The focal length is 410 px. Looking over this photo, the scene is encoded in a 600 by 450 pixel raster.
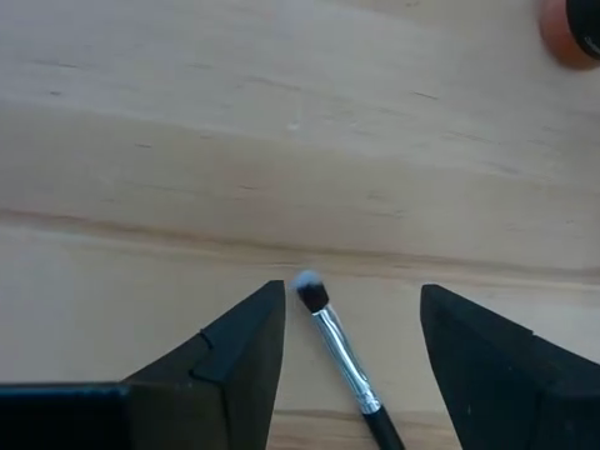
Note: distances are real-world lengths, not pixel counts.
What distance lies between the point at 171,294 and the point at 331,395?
0.063 meters

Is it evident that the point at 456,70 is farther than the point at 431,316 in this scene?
Yes

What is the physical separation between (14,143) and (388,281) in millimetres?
117

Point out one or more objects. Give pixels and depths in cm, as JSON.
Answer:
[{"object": "brush", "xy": [336, 350], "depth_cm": 13.3}]

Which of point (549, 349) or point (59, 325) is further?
point (59, 325)

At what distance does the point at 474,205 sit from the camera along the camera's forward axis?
0.137 m

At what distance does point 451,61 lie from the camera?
13.0 cm

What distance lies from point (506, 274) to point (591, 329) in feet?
0.153

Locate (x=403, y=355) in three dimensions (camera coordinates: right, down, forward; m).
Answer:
(0.036, 0.046, 0.139)

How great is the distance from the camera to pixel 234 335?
0.245ft

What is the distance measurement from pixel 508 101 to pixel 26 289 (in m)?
0.161

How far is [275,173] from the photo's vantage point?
12.5 centimetres

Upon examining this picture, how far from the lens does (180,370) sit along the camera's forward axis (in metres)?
0.062

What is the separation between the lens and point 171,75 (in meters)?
0.117

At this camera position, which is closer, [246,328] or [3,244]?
[246,328]

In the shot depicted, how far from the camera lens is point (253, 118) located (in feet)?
0.399

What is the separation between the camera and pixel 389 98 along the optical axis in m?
0.128

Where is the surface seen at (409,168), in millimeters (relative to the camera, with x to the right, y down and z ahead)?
(36, -19, 132)
